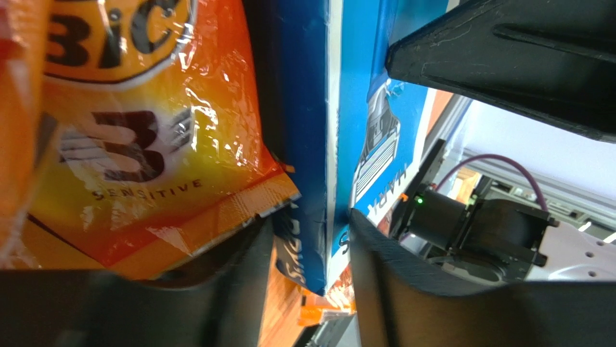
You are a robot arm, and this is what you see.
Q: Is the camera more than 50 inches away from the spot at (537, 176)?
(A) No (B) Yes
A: (A) No
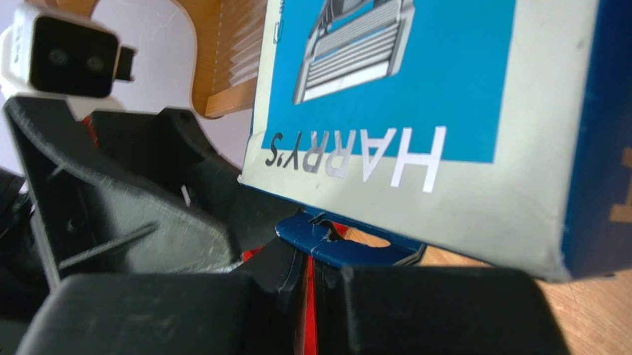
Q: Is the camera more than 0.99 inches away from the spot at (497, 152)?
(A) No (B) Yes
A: (B) Yes
